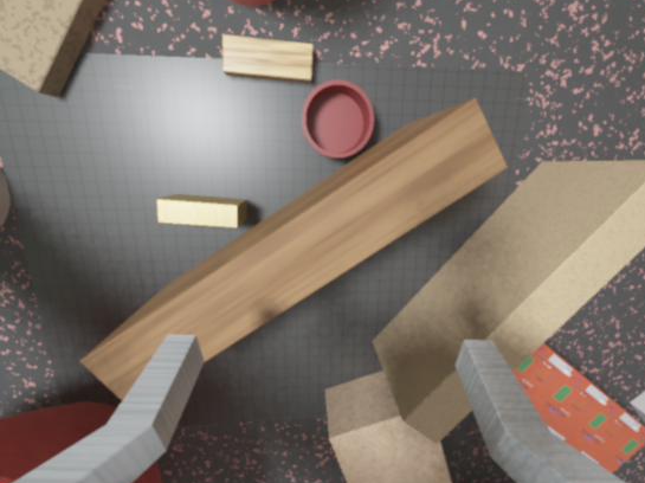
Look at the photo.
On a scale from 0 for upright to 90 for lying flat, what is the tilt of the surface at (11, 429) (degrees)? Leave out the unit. 30
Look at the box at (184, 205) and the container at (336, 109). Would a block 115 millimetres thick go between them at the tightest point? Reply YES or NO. NO.
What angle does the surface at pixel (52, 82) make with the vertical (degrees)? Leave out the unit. 0
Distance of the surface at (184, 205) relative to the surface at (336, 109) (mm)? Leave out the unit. 134
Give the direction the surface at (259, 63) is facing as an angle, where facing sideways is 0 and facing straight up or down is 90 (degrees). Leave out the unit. 90
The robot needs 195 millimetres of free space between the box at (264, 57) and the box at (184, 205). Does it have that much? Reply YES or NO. NO.
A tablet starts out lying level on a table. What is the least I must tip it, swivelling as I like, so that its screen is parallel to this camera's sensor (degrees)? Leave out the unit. 15
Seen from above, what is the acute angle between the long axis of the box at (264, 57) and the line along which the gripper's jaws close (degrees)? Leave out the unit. 3
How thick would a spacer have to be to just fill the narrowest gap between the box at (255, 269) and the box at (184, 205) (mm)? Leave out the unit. 8
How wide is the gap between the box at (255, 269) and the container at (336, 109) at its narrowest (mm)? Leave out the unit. 5
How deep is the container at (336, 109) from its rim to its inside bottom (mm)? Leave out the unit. 21
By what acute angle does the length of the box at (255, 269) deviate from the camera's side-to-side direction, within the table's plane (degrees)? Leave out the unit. 33
